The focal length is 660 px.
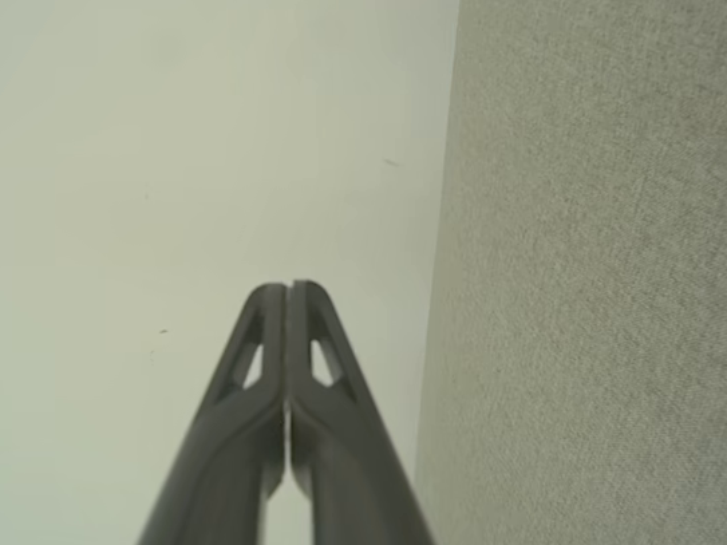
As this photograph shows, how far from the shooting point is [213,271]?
677 mm

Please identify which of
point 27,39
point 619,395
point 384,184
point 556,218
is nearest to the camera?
point 619,395

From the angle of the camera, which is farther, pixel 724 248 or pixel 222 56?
pixel 222 56

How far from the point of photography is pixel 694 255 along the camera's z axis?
199 mm

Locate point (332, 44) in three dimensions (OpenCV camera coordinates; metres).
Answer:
(-0.028, -0.206, 0.594)

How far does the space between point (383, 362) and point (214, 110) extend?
33.1 centimetres

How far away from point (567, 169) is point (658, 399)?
3.90 inches

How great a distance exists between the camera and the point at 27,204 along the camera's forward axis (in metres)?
0.620

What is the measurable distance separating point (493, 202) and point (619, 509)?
0.538 feet

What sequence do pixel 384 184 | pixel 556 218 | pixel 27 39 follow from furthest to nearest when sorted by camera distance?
pixel 384 184
pixel 27 39
pixel 556 218

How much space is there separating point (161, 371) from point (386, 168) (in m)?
0.337

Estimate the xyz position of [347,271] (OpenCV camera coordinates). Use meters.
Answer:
(-0.017, -0.002, 0.700)

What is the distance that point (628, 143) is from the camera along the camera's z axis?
0.228 m

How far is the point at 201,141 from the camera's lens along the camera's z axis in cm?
61.8

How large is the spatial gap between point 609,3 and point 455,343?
231 millimetres

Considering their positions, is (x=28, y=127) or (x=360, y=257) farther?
(x=360, y=257)

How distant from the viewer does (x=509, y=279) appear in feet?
1.093

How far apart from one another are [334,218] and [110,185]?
0.735 ft

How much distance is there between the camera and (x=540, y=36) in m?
0.291

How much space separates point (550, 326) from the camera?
11.40 inches

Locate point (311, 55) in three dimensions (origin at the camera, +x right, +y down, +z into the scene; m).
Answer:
(-0.048, -0.198, 0.596)

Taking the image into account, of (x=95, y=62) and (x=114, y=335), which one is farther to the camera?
(x=114, y=335)

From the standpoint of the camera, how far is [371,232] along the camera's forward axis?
0.683 m
